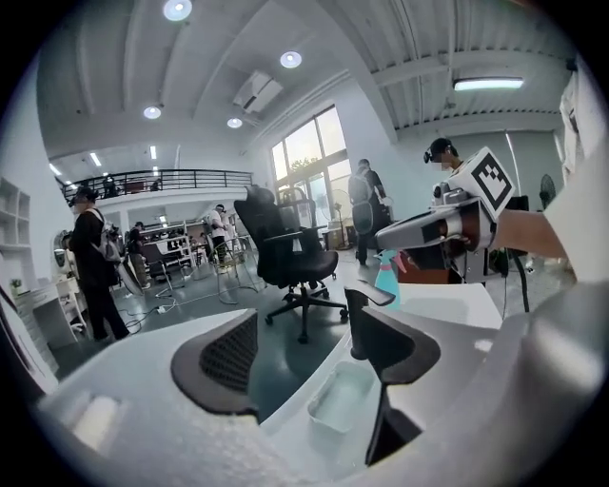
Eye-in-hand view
Question: The point at column 404, row 183 or the point at column 311, row 209: which one is nearer the camera?
Answer: point at column 311, row 209

Question: How far do you reckon the point at column 402, row 334 is from the point at column 214, row 298 in m? Roughly is fine. Number only.
Answer: 2.3

Question: How far is the point at column 214, row 298 from me, looking through this camera in m? Roughly is fine. Number only.
Answer: 1.7

